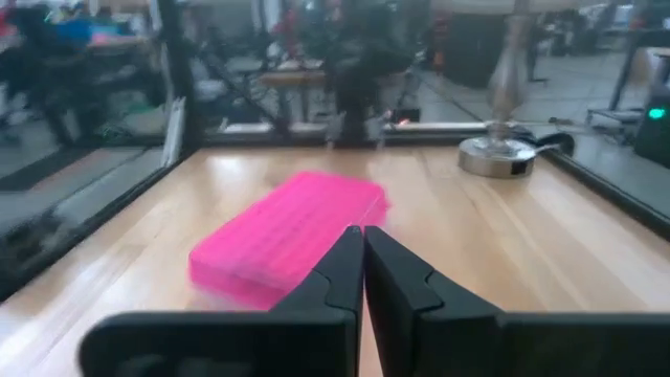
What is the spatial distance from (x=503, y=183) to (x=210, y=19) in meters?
0.651

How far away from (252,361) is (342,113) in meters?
0.705

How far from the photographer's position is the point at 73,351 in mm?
276

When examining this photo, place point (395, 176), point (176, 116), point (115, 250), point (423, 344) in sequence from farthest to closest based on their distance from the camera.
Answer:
point (176, 116) > point (395, 176) > point (115, 250) > point (423, 344)

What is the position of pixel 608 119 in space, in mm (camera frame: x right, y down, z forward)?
(2995, -748, 3674)

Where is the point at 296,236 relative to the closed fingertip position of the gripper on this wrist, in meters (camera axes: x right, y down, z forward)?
(-0.044, 0.024, 0.197)

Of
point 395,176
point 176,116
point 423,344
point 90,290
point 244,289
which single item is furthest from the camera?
point 176,116

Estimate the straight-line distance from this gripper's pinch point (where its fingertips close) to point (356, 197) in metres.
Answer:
0.270

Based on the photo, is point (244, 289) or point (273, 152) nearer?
point (244, 289)

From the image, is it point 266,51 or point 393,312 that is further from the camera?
point 266,51

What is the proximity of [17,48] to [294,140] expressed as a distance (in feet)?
1.962

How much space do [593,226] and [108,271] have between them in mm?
580

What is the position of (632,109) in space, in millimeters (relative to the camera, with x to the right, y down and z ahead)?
(3173, -839, 3580)

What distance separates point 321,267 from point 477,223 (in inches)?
16.18

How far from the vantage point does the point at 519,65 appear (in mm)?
538

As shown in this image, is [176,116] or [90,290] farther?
[176,116]

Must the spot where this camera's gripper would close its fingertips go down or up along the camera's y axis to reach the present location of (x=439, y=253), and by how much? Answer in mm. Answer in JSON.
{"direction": "down", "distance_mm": 55}

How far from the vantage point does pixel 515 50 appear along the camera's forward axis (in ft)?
1.748

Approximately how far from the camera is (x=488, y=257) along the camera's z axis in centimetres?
37.6

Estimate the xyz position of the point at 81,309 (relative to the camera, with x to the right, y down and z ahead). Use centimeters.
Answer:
(-23.9, 11.4, 31.7)

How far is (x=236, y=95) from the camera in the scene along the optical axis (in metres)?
0.716

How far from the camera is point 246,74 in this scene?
742 mm

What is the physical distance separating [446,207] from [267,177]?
306 mm

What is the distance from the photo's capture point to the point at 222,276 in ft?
0.910

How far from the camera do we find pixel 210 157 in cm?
70.8

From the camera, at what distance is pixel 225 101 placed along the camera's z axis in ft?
2.471

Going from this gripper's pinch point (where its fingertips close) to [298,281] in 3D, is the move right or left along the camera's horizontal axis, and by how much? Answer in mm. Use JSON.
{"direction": "left", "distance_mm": 37}
